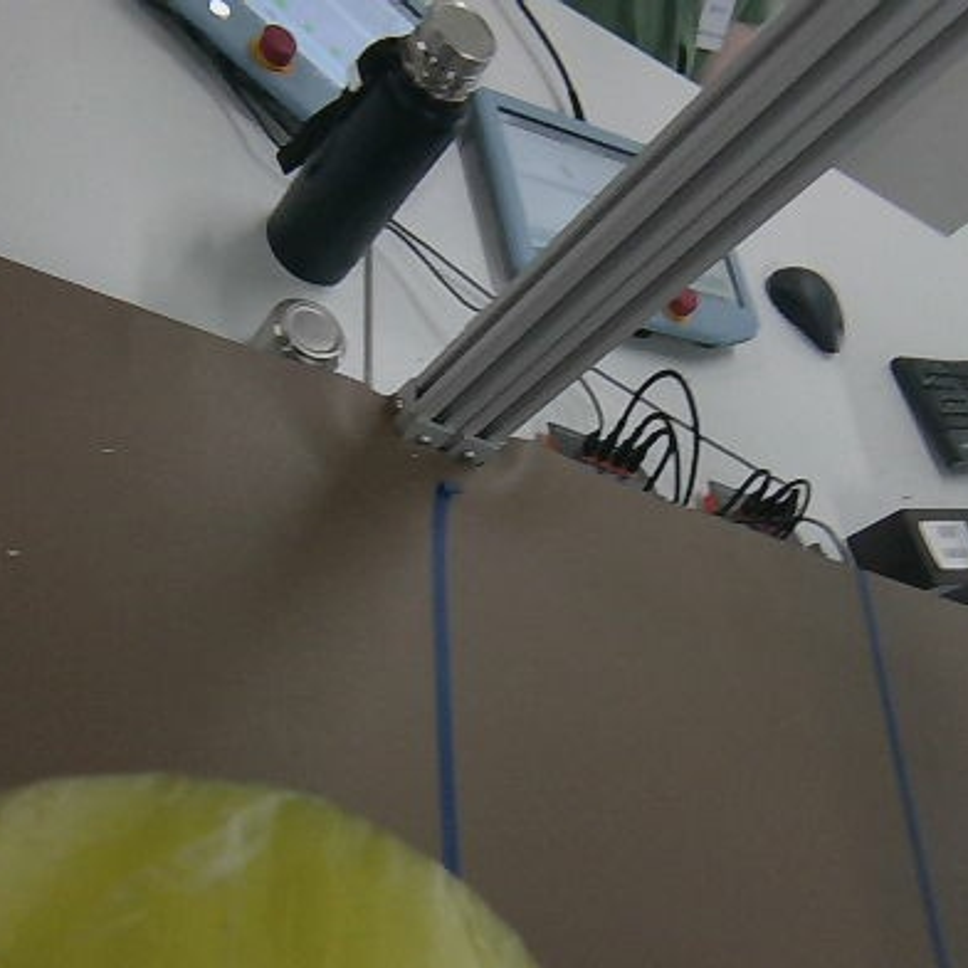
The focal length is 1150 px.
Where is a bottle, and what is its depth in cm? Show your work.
Location: (376, 141)
Endpoints: (334, 103), (423, 173)
Size in pixels = sqrt((423 - 334)^2 + (173 - 103)^2) = 113 px
True size: about 7.4 cm
Distance from the camera = focal length * true size / size in pixels = 1150 * 7.4 / 113 = 75.3 cm
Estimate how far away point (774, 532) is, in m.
1.00
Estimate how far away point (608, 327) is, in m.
0.61
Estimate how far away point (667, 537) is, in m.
0.80
